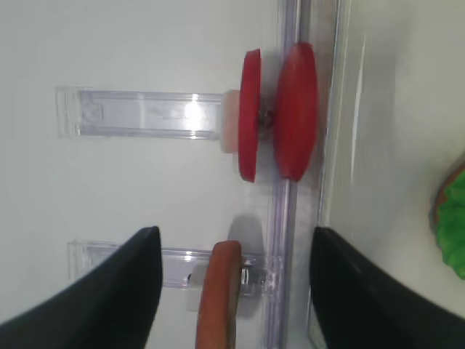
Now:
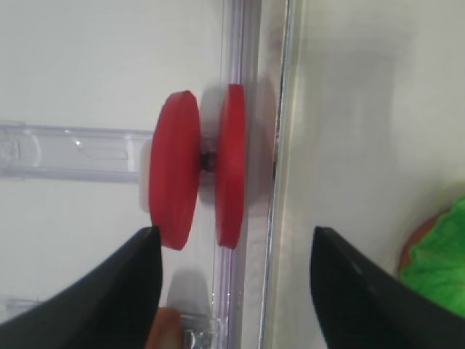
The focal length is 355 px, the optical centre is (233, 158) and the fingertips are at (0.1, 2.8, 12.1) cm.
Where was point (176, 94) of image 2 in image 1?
[253, 52]
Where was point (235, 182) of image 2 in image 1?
[306, 124]
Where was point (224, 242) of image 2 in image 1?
[291, 174]
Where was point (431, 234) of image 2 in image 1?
[462, 174]
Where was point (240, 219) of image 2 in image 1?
[309, 151]
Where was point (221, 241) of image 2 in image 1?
[289, 173]
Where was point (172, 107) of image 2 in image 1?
[253, 61]
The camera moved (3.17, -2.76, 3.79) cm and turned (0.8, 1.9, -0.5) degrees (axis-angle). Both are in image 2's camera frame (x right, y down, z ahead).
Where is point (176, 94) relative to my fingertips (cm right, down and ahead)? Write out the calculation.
In image 1: (253, 52)
Lens distortion: small
Corrected for the turn = (253, 52) rotated by (-0.8, -1.9, 0.5) degrees = (242, 58)
Parallax in x = 242 - 176 = 66 px
Pixels from centre = 242 - 233 = 9 px
Depth = (focal length * move right - pixels from centre * move ahead) / parallax = (355 * 3.17 - 9 * 3.79) / 66 = (1125.35 - 34.11) / 66 = 1091.24 / 66 = 16.5 cm
Right of the camera = (x - centre x) * depth / focal length = (176 - 233) * 16.5 / 355 = -2.6 cm
Down from the camera = (y - centre y) * depth / focal length = (94 - 158) * 16.5 / 355 = -3.0 cm
From the fingertips = (right, down, depth) - fingertips = (-2.6, -3.0, 16.5) - (0.1, 2.8, 12.1) = (-2.7, -5.8, 4.4) cm
Between the fingers? no
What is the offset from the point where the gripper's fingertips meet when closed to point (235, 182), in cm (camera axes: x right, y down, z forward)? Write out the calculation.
In image 1: (306, 124)
Lens distortion: small
Corrected for the turn = (306, 124) rotated by (-0.8, -1.9, 0.5) degrees = (294, 130)
Parallax in x = 294 - 235 = 59 px
Pixels from centre = 294 - 233 = 61 px
Depth = (focal length * move right - pixels from centre * move ahead) / parallax = (355 * 3.17 - 61 * 3.79) / 59 = (1125.35 - 231.19) / 59 = 894.16 / 59 = 15.2 cm
Right of the camera = (x - centre x) * depth / focal length = (235 - 233) * 15.2 / 355 = 0.1 cm
Down from the camera = (y - centre y) * depth / focal length = (182 - 158) * 15.2 / 355 = 1.0 cm
From the fingertips = (right, down, depth) - fingertips = (0.1, 1.0, 15.2) - (0.1, 2.8, 12.1) = (0.0, -1.8, 3.1) cm
Between the fingers? no
